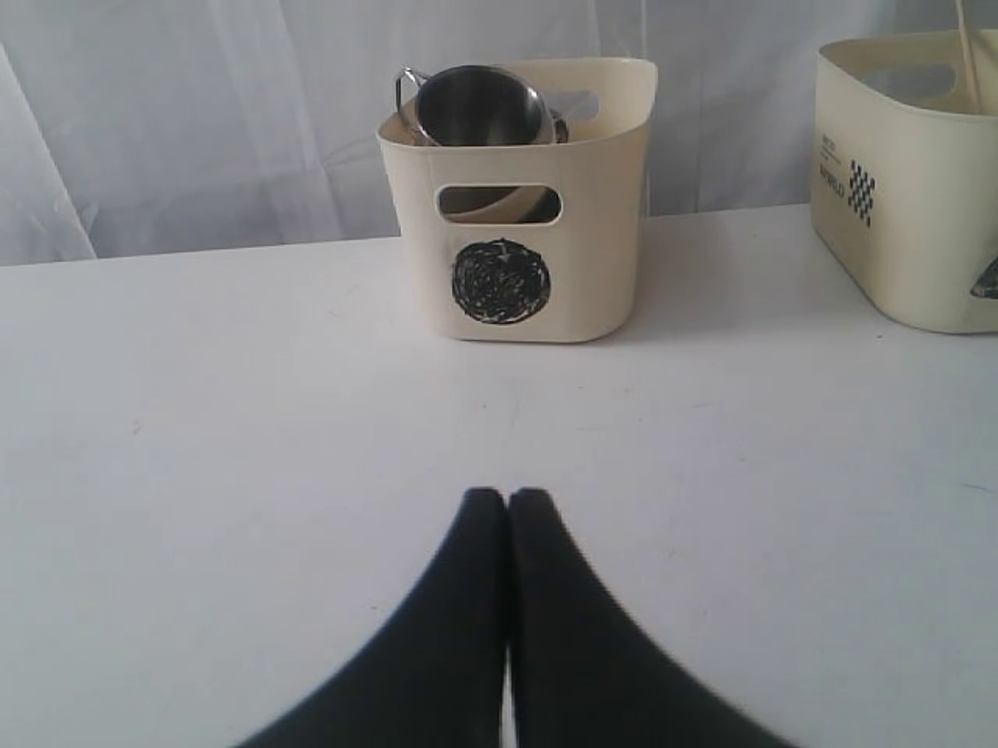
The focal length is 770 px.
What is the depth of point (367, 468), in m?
0.430
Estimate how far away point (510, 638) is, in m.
0.095
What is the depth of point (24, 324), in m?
0.636
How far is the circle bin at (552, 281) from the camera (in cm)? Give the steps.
Real size ~ 15.7 cm
Edge pixels: (393, 200), (640, 200)
Apparent size = 640 - 393 = 247 px
Distance = focal length * real size / apparent size = 770 * 15.7 / 247 = 48.9 cm
